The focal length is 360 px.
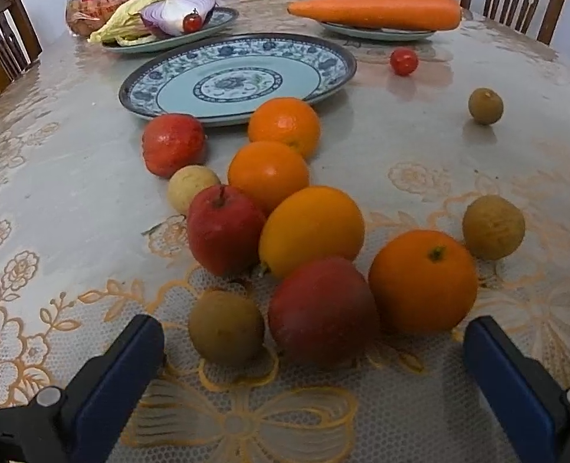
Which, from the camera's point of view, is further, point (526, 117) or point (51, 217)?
point (526, 117)

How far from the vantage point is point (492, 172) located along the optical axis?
0.17m

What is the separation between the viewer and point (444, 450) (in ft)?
0.28

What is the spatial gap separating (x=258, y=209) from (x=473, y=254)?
87mm

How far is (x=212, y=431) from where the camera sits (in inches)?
3.79

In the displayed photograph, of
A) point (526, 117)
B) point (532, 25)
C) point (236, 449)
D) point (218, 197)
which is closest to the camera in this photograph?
point (236, 449)

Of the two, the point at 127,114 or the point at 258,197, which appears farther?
the point at 127,114

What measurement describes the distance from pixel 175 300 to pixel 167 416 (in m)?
0.04

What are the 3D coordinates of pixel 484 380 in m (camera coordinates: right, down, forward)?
(0.057, 0.044, 0.087)

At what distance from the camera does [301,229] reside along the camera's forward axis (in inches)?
4.52

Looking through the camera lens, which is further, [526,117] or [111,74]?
[111,74]

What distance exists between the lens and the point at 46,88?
32.6 cm

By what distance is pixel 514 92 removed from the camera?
0.839ft

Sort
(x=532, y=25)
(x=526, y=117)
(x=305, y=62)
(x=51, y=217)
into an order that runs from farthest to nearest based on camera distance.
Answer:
(x=532, y=25) → (x=305, y=62) → (x=526, y=117) → (x=51, y=217)

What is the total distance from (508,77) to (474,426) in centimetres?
32.8

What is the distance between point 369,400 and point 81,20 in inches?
26.40

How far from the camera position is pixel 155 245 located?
0.15m

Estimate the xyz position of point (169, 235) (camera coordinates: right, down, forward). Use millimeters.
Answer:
(-51, 2, 155)

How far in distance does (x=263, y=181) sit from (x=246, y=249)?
1.19 inches

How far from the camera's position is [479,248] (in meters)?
0.12

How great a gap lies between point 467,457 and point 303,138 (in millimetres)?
145

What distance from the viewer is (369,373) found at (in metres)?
0.11

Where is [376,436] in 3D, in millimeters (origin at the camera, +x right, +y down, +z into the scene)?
(26, 61, 92)
